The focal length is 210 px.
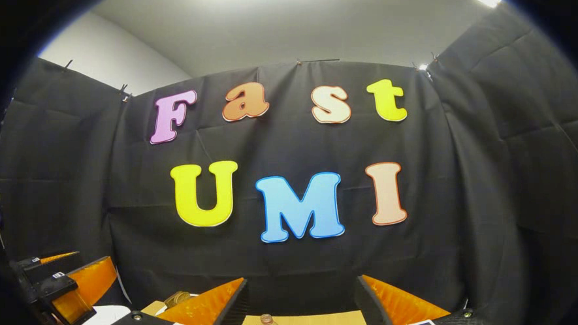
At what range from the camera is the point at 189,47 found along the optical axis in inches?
76.61

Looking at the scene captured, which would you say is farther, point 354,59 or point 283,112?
point 354,59

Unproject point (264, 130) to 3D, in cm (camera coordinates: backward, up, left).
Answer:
(-100.0, 17.4, 11.6)

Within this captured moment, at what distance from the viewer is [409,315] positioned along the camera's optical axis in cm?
6.7

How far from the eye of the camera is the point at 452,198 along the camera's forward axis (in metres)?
0.78

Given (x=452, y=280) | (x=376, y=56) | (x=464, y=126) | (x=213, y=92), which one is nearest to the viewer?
(x=452, y=280)

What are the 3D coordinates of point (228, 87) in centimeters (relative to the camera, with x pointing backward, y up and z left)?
(-110.8, 49.9, 34.8)

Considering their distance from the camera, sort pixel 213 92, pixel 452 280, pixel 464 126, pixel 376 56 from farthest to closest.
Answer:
pixel 376 56 > pixel 213 92 > pixel 464 126 > pixel 452 280

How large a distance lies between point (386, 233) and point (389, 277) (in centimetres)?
23.4

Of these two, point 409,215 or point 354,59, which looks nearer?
point 409,215

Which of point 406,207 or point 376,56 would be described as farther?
point 376,56

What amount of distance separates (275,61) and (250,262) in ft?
8.21

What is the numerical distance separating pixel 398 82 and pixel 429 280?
126.6 cm

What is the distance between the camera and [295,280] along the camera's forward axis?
752 millimetres

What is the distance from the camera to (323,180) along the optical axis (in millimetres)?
896

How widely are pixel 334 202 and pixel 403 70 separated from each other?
1.13 m

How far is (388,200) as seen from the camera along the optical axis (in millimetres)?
838

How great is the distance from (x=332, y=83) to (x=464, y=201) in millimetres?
989

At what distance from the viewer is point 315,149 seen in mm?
952

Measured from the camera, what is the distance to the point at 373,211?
2.724 ft

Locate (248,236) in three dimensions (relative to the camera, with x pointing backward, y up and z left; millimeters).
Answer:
(-829, -350, 176)

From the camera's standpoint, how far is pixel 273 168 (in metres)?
0.93

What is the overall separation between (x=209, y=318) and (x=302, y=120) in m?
1.00
